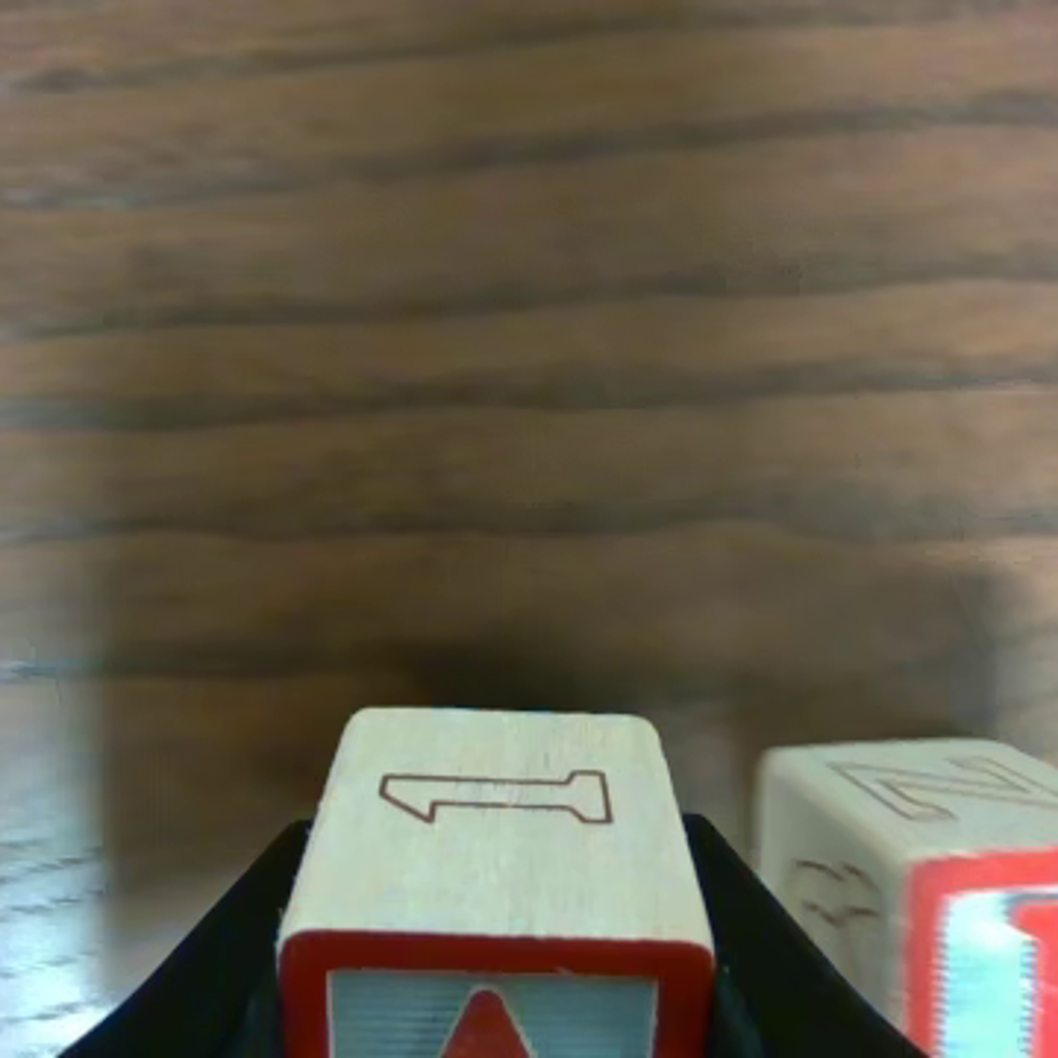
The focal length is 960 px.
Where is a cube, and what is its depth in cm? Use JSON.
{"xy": [495, 921], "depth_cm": 6.5}
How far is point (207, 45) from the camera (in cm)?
9.7
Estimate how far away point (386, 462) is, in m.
0.102
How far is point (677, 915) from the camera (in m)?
0.067
